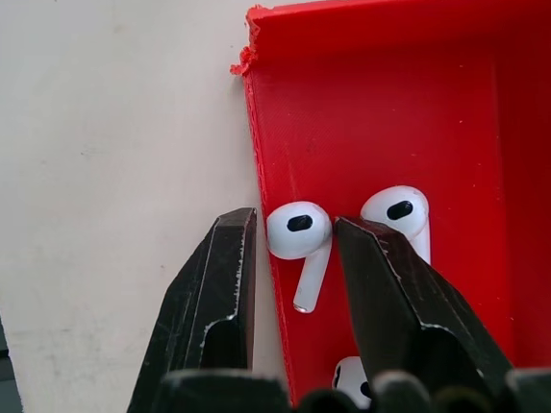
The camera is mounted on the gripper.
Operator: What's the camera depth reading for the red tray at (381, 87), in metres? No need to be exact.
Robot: Around 0.11 m
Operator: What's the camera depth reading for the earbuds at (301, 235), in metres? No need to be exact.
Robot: Around 0.10 m
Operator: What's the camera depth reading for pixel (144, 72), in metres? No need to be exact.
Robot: Around 0.11 m
